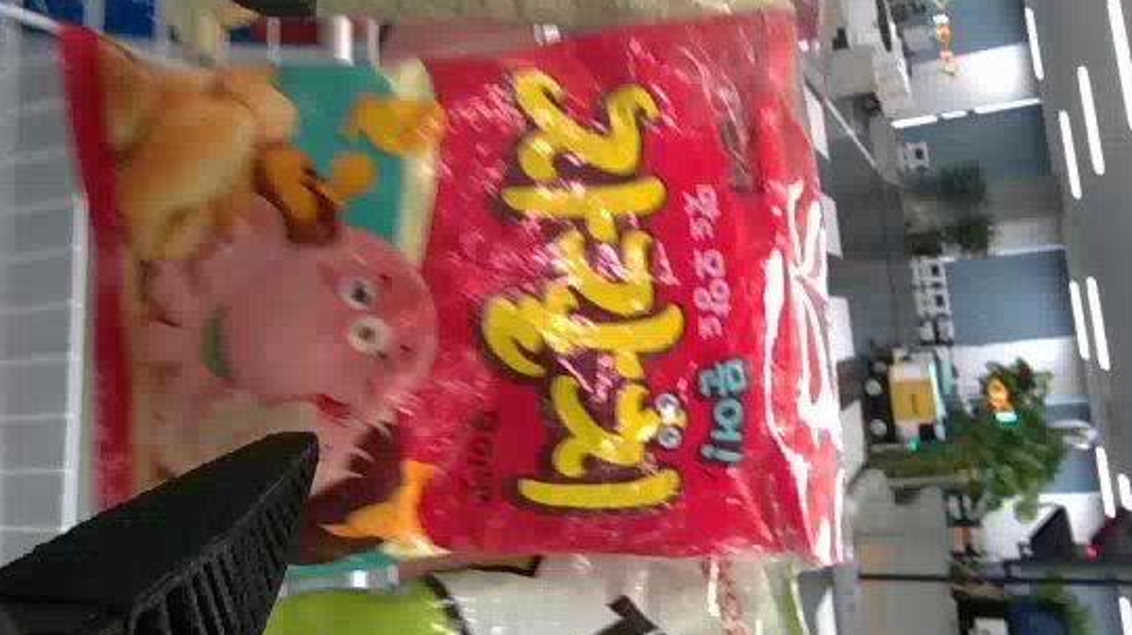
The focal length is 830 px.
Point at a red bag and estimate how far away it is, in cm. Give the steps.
Position in the image: (543, 336)
Edges: (100, 306), (825, 286)
Size in pixels = sqrt((825 - 100)^2 + (306 - 286)^2) = 725 px
Actual size ≈ 21.1 cm
Distance = focal length * actual size / size in pixels = 830 * 21.1 / 725 = 24.2 cm
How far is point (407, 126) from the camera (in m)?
0.226
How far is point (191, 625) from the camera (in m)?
0.106
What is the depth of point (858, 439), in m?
6.255
